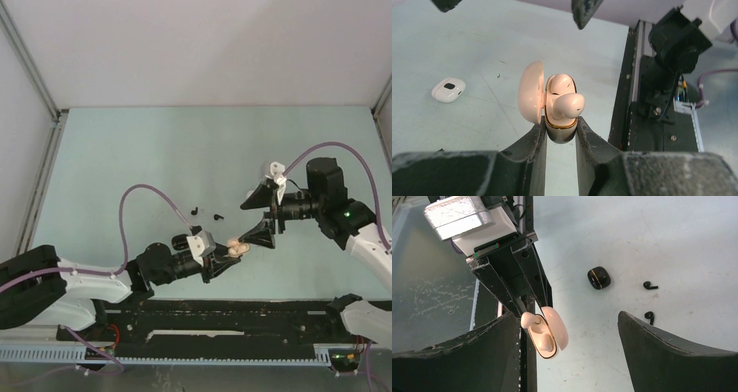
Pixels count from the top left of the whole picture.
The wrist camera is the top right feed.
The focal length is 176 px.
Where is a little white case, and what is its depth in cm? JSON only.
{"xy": [448, 89], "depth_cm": 31.4}
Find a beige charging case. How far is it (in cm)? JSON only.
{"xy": [531, 96], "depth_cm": 10.5}
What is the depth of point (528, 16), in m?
0.56
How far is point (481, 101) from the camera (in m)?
0.33
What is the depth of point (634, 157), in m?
0.03
